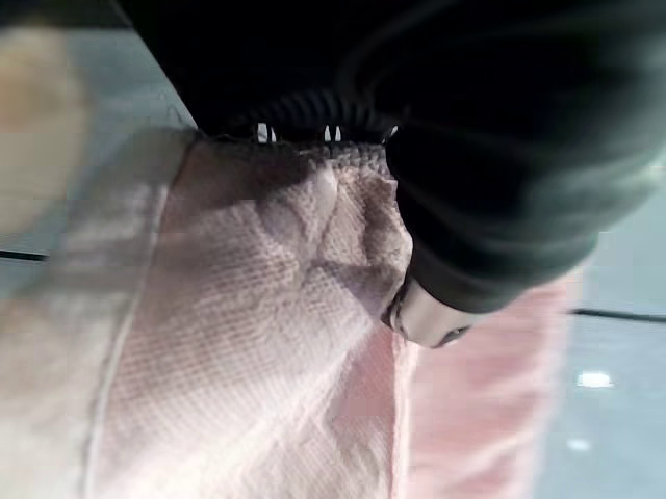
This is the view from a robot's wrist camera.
The camera is separated from pixel (566,255) by 2.8 in.
The camera is separated from pixel (604,153) by 1.9 in.
The camera is separated from pixel (551,252) by 2.6 in.
The camera is separated from pixel (377,78) by 2.2 in.
The camera is separated from pixel (459,242) by 2.8 in.
The camera is separated from pixel (605,129) by 1.7 in.
The camera sees pixel (614,112) at a depth of 1.7 in.
The direct distance between pixel (377,78) and pixel (614,112) works out to 1.4 in.
